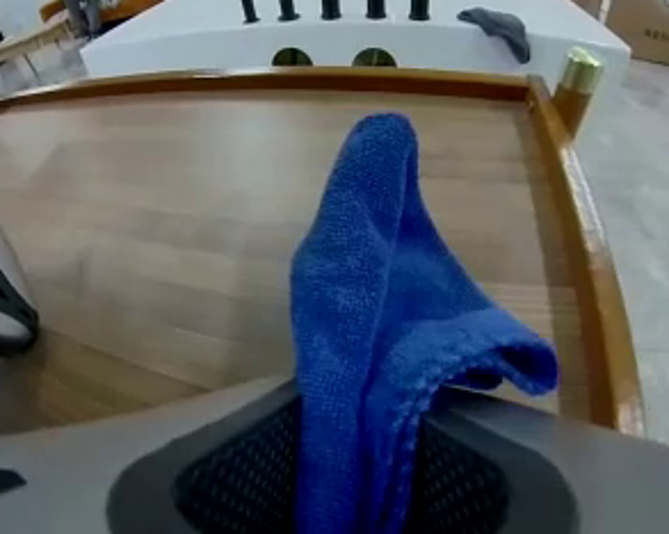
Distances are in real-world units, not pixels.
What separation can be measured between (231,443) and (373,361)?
44 mm

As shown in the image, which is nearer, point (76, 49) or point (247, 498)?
point (247, 498)

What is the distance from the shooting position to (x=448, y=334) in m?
0.094

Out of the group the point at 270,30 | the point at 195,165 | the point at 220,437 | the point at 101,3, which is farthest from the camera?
the point at 101,3

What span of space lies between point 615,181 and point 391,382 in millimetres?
1495

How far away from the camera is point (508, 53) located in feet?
1.999

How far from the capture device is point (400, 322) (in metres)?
0.104

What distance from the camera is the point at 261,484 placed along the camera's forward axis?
0.083 m

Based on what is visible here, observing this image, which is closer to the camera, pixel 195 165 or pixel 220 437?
pixel 220 437

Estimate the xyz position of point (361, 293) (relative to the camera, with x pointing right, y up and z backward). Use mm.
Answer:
(8, -8, -101)

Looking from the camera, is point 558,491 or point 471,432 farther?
point 471,432

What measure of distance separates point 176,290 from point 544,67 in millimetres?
830

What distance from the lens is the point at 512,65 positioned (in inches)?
24.67

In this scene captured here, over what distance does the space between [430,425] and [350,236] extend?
0.186 feet

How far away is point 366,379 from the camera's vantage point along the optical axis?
0.096 metres

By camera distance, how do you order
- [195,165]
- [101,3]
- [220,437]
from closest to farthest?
[220,437], [195,165], [101,3]

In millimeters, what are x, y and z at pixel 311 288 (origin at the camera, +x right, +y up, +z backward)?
(-7, -7, -103)

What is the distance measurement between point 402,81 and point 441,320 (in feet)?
0.608

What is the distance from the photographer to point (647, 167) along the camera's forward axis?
1.108 metres

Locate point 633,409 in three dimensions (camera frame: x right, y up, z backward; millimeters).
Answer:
(95, -50, -89)

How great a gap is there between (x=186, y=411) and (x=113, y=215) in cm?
16.5

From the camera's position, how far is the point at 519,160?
0.581 feet

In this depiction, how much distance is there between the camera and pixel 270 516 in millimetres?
87
